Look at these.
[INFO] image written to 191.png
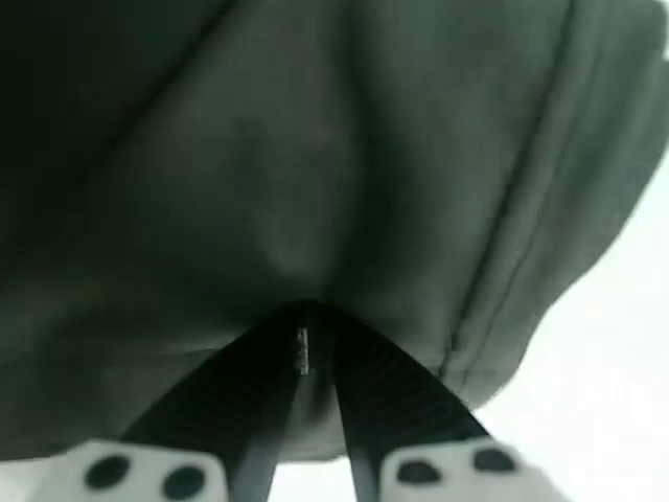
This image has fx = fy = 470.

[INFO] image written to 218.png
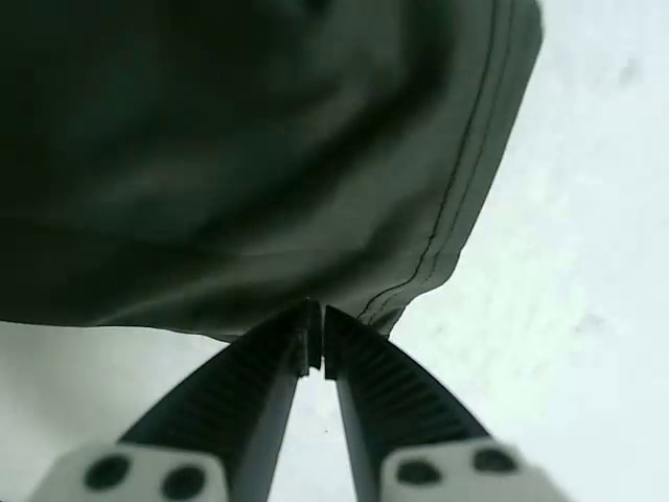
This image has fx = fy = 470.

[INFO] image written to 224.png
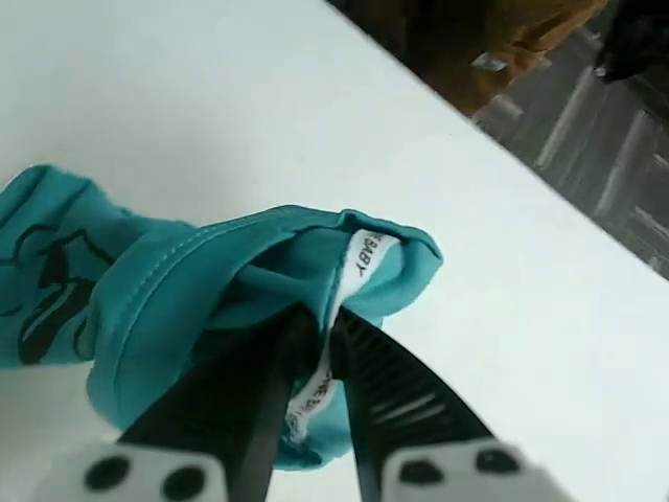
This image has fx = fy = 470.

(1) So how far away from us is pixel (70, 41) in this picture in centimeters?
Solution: about 34.4 cm
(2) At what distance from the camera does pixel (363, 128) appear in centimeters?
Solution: about 40.1 cm
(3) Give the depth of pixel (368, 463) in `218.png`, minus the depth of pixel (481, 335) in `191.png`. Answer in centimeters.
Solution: -5.9 cm
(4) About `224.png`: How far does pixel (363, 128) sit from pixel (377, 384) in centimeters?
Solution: about 32.6 cm
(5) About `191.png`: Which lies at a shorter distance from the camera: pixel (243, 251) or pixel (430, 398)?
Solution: pixel (430, 398)
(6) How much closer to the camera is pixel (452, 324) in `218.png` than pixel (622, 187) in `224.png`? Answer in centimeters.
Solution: 126.3 cm
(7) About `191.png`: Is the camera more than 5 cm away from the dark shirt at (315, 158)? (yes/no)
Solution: yes
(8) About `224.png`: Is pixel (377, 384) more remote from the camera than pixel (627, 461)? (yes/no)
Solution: no
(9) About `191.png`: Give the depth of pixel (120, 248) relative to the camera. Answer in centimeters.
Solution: about 12.7 cm
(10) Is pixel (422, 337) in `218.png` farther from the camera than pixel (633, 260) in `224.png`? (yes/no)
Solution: no
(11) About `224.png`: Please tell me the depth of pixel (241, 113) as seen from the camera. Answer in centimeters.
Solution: about 37.1 cm
